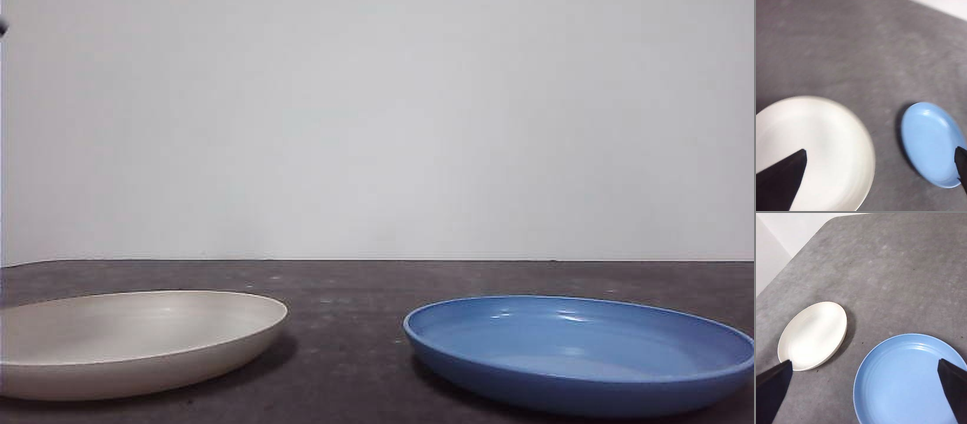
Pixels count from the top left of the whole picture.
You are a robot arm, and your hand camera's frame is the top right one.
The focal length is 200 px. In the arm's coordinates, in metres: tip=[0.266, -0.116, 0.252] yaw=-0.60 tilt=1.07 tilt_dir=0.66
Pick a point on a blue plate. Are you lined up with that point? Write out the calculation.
Blue plate: at (931, 142)
Where the gripper would land if it went straight down: (802, 210)
Gap right in the image: about 0.260 m
Gap up in the image: about 0.161 m
Image right, in the arm's axes = (cos(yaw), sin(yaw)) = (cos(-0.60), sin(-0.60)) = (0.825, -0.565)
Image up, in the arm's axes = (-sin(yaw), cos(yaw)) = (0.565, 0.825)
Move = gap right * image right + gap up * image up = 0.260 * (0.825, -0.565) + 0.161 * (0.565, 0.825) = (0.305, -0.014) m
New position = tip + move = (0.266, -0.116) + (0.305, -0.014) = (0.571, -0.130) m
Distance to move = sqrt(0.305^2 + (-0.014)^2) = 0.305 m
Lined up (within 0.02 m)? 0.305 >= 0.02, so no
